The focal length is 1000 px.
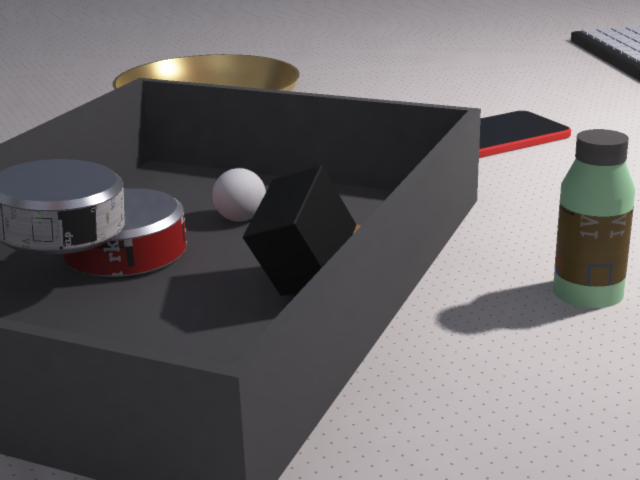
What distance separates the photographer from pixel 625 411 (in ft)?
1.691

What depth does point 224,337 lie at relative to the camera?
591mm

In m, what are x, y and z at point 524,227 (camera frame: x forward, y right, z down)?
(0.732, 0.150, -0.009)

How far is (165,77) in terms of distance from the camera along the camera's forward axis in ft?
3.367

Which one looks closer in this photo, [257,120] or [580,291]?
[580,291]

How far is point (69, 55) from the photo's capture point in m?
1.255

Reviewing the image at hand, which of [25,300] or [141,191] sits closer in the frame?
[25,300]

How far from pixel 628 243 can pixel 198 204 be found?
334mm

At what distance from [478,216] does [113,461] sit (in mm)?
379

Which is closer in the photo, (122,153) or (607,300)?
(607,300)

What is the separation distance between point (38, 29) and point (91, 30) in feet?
0.262

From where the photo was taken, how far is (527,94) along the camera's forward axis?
1.042 meters

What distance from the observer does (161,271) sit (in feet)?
2.214

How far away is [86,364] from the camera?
0.448 meters

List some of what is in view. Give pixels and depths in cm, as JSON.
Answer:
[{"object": "ball", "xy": [238, 194], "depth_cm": 72.5}, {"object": "can", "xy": [59, 206], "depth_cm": 60.0}]

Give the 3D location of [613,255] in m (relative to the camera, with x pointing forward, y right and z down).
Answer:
(0.603, 0.178, 0.009)

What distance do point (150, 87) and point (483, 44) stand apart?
541 mm

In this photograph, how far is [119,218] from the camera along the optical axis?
63.6 cm
